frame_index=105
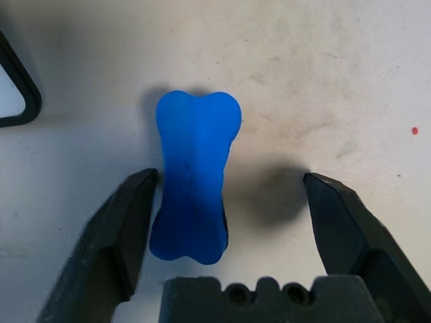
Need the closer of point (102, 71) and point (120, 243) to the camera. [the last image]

point (120, 243)

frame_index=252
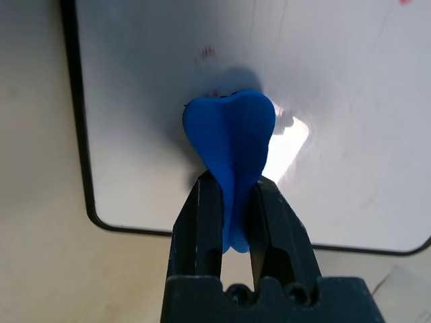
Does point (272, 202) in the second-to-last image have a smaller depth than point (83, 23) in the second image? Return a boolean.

False

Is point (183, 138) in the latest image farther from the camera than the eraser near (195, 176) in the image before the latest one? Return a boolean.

True

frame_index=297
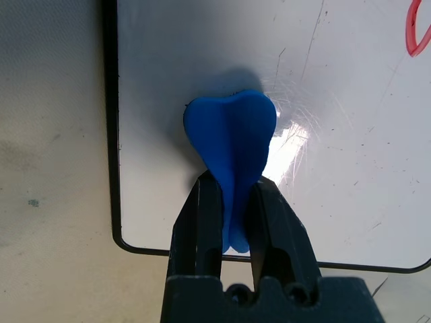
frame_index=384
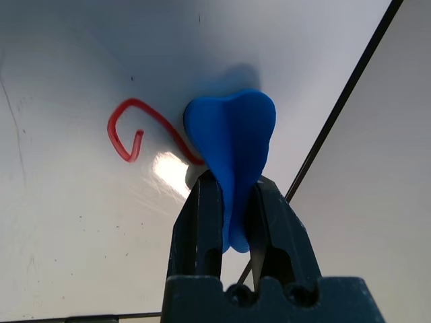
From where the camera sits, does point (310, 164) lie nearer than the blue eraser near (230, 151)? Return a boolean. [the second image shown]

False

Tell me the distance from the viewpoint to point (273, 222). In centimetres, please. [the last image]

8.7

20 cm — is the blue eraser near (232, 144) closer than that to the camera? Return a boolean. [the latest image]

True

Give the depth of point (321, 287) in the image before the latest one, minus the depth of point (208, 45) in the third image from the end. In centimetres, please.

-4.2

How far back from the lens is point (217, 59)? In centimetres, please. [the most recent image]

10.8

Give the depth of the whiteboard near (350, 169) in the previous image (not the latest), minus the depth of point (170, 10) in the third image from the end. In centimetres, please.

4.4

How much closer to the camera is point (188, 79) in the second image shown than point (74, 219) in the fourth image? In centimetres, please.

2.4

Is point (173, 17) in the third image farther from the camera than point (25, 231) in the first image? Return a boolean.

False

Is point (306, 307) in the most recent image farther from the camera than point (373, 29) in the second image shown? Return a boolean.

False

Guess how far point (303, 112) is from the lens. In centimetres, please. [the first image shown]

11.4

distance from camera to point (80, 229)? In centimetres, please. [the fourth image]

14.0

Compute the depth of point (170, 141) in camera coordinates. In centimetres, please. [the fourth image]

12.7

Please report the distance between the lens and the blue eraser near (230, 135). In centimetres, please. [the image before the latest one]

10.4

